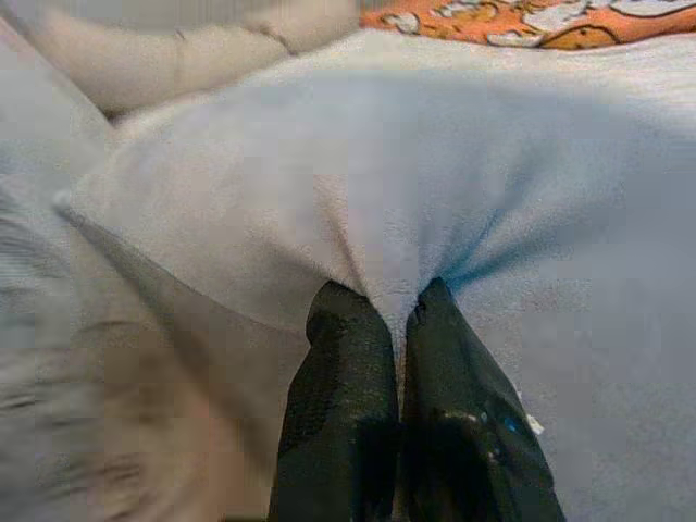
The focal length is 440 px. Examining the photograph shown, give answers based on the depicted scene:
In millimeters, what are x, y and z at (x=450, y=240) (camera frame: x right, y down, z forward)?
(20, -4, 89)

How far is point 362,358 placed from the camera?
67 mm

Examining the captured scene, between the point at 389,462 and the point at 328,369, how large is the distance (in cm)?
1.6

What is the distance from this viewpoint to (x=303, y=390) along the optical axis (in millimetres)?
66

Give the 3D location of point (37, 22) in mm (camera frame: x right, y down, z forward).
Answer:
(-600, -460, 852)

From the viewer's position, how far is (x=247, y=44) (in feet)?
3.285

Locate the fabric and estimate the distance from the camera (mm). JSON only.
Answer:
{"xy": [392, 218], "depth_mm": 87}

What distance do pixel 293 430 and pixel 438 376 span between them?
2.2 cm

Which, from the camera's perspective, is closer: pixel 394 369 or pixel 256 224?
pixel 394 369

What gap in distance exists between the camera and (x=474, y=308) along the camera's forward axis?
10.2cm

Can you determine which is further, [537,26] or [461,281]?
[537,26]

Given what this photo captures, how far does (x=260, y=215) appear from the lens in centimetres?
10.8

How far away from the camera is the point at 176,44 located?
94.3 cm

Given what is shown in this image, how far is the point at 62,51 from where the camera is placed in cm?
83.5

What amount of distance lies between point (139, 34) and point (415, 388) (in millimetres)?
1100

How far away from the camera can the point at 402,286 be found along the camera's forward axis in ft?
0.255

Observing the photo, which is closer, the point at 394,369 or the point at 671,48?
the point at 394,369

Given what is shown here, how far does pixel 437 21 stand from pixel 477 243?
3.578 ft
